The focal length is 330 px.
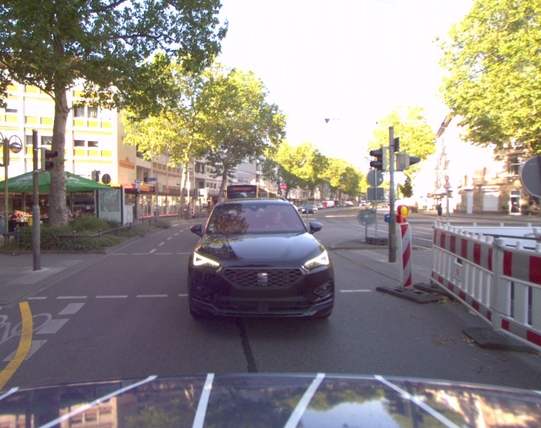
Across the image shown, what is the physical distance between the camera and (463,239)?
611cm

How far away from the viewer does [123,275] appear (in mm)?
7323

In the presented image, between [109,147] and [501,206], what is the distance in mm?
46486

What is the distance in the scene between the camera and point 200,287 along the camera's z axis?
3.58 meters

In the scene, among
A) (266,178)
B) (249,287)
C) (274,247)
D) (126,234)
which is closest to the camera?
(249,287)

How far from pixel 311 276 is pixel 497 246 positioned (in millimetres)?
3937

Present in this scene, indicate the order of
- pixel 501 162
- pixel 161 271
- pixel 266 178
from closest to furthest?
pixel 161 271
pixel 501 162
pixel 266 178

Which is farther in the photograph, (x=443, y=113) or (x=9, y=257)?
(x=443, y=113)

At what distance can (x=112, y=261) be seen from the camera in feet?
29.8

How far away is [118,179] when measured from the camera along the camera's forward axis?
1188 inches

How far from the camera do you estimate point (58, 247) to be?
9.37 m

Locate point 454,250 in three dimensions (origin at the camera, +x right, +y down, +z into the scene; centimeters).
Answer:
(247, 51, 512)

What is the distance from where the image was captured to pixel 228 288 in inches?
138

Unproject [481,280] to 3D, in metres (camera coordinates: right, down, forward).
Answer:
(2.33, 0.76, 4.25)

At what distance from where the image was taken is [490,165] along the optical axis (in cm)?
4655

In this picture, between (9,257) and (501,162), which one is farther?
(501,162)

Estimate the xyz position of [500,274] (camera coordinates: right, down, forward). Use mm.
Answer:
(2270, 614, 3846)

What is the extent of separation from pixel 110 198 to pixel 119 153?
56.7ft

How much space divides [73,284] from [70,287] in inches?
10.7

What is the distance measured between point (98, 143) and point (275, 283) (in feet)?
105

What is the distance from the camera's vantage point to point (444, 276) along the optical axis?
18.1ft

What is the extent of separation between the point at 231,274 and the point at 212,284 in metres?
0.42

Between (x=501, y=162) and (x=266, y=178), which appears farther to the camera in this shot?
(x=266, y=178)
